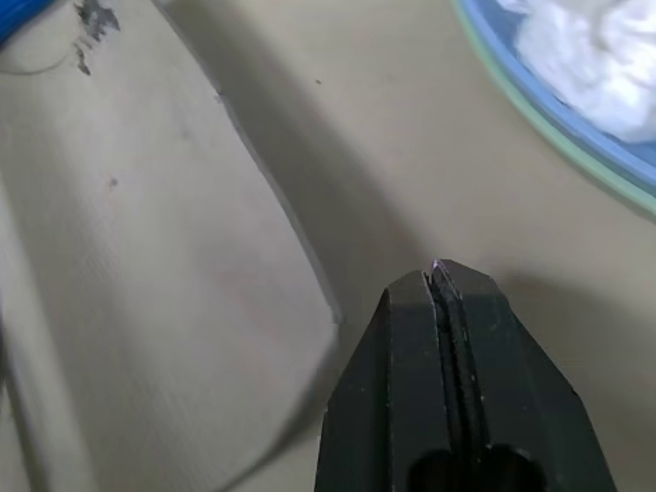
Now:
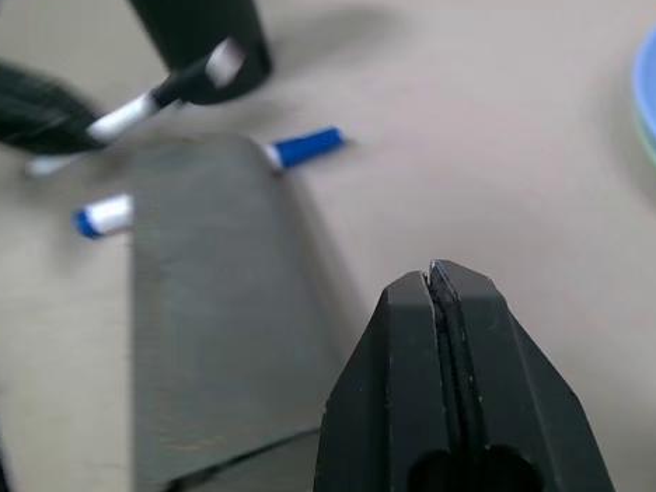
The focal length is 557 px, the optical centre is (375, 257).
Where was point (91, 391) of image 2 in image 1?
out of view
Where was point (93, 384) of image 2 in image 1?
out of view
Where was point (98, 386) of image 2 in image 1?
out of view
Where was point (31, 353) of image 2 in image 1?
out of view
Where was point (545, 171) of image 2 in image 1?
[333, 53]
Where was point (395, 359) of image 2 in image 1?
on the gripper
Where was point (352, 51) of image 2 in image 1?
out of view
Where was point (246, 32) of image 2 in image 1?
out of view
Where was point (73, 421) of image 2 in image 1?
out of view
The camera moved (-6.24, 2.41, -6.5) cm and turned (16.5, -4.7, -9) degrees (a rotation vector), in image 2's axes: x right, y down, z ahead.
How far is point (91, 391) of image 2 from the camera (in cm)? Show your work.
In image 1: out of view, so can't triangulate
Estimated depth ≈ 20.6 cm
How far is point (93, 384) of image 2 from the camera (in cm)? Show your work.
In image 1: out of view, so can't triangulate
Estimated depth ≈ 20.8 cm
